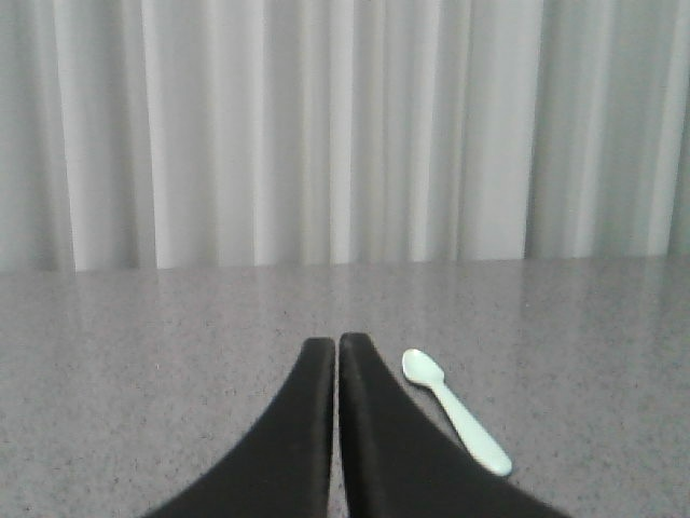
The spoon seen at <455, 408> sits 40 cm from the camera.
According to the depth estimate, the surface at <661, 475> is 34 cm from the camera.
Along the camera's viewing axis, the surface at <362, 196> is 82 cm out.
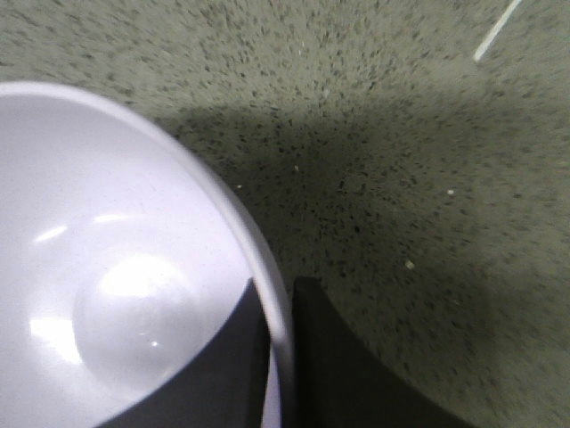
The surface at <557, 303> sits 19 cm from the camera.
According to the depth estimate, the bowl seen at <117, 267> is 15 cm from the camera.
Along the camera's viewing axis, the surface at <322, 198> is 20 cm out.
